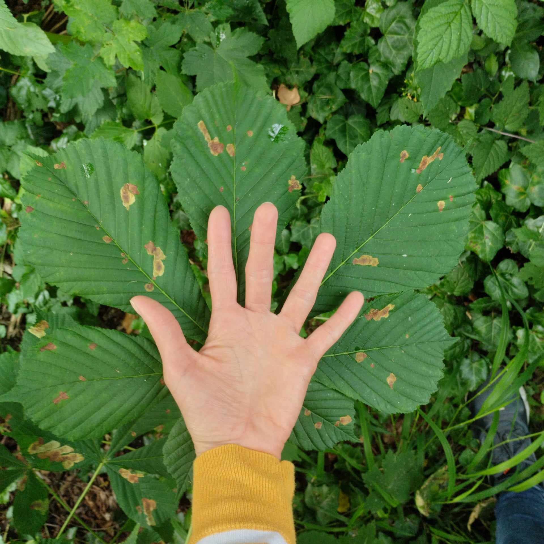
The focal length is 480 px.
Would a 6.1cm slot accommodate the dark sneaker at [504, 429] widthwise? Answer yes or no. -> No
